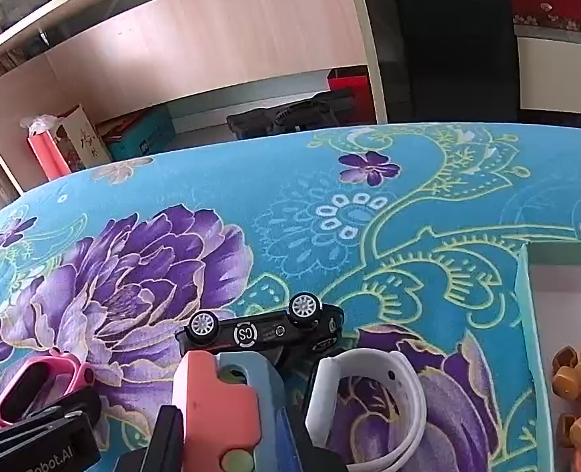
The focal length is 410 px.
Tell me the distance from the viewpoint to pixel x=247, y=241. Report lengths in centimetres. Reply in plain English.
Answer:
Roughly 25.5 centimeters.
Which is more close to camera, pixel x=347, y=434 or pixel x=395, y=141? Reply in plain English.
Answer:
Pixel x=347, y=434 is closest.
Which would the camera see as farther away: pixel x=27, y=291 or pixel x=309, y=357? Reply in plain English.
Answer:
Probably pixel x=27, y=291.
